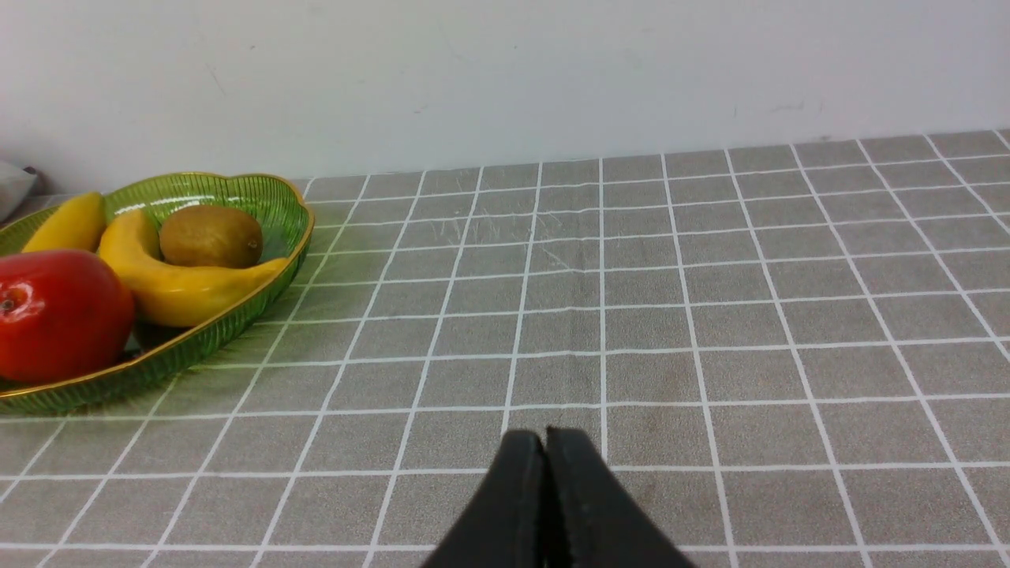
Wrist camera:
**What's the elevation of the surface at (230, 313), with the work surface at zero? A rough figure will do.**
Its height is 27 mm.

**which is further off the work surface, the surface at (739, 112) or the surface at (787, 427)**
It's the surface at (739, 112).

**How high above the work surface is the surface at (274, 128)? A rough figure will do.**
It's 44 mm up.

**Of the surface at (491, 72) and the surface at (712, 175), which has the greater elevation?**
The surface at (491, 72) is higher.

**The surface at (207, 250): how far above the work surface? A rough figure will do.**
It's 35 mm up.

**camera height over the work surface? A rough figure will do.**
The camera is at 254 mm.

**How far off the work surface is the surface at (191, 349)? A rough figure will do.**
It's 18 mm up.

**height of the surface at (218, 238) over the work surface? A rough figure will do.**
It's 39 mm up.

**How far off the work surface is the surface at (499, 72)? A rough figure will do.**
Its height is 76 mm.

